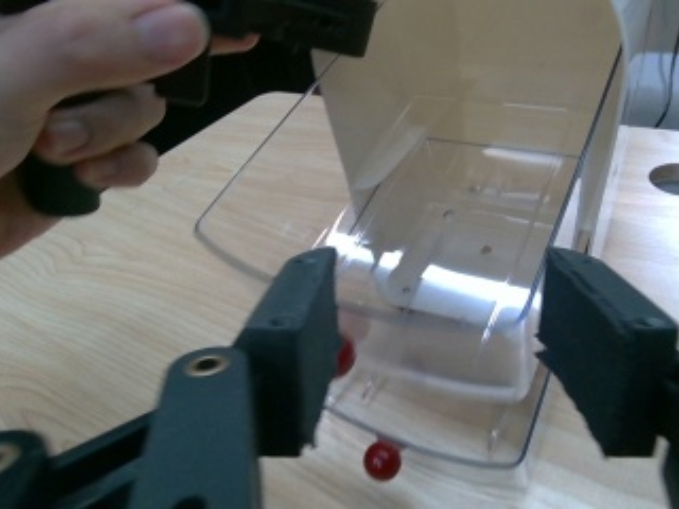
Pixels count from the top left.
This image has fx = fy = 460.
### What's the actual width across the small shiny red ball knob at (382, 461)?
About 1.7 centimetres across.

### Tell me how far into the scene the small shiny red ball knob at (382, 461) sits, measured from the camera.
Roughly 21.3 centimetres from the viewpoint.

